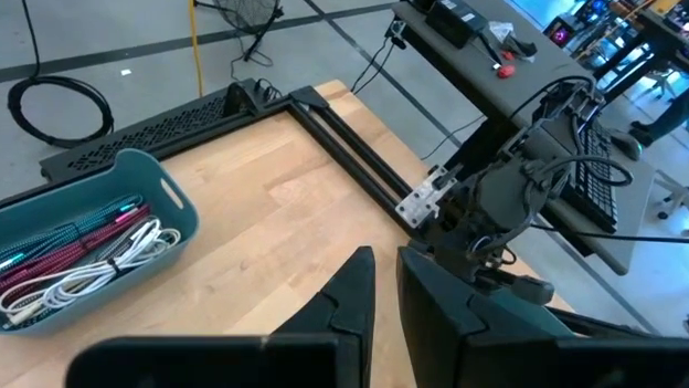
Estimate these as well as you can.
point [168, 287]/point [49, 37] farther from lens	Point [49, 37].
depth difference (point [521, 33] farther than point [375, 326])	57.6 cm.
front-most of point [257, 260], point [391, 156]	Point [257, 260].
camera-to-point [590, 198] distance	82.8 cm.
